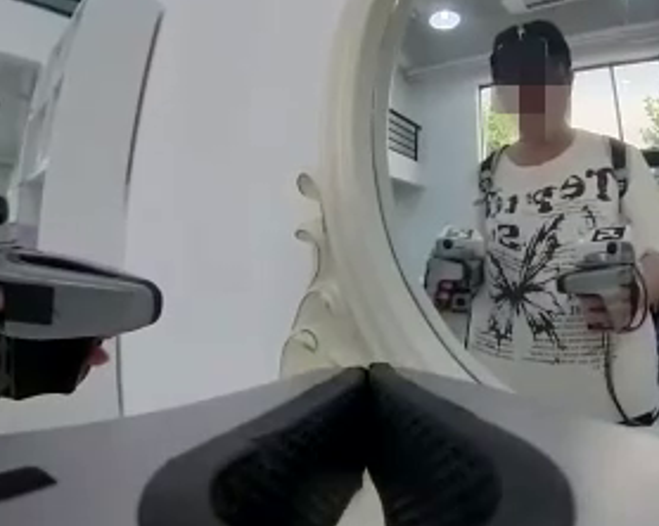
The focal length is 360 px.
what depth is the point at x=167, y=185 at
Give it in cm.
85.0 centimetres
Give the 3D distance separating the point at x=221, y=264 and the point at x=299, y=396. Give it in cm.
58.5 centimetres
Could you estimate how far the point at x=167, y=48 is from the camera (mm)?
945 millimetres
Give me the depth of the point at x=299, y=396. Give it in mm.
96 millimetres
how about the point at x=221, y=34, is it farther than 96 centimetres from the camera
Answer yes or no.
no
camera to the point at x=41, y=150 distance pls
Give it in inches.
39.9 inches
